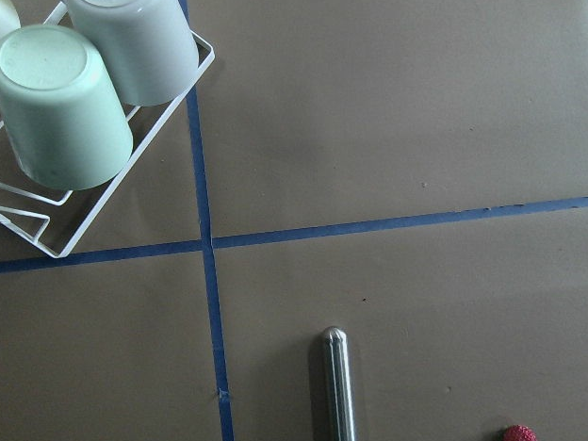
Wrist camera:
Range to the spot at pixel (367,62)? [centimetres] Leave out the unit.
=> 41.1
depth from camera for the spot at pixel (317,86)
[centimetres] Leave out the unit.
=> 40.5
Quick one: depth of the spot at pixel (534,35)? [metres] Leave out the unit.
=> 0.428
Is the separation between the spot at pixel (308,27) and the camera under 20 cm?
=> no
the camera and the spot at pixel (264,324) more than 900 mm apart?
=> no
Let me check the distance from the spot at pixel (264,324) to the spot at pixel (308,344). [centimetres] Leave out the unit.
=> 4.4
